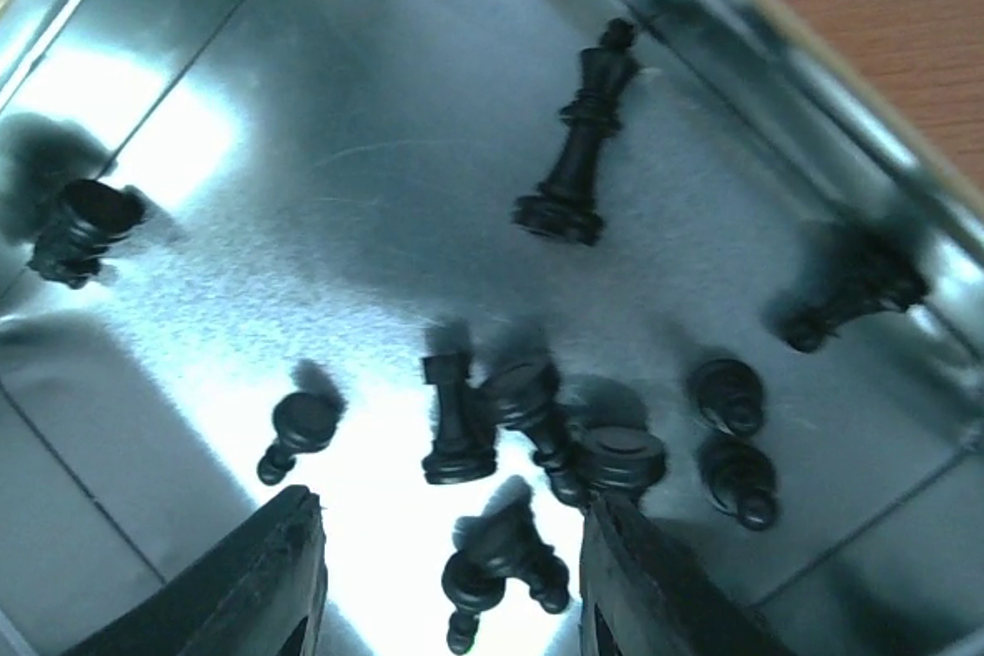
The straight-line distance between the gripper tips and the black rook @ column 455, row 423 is 50 mm.
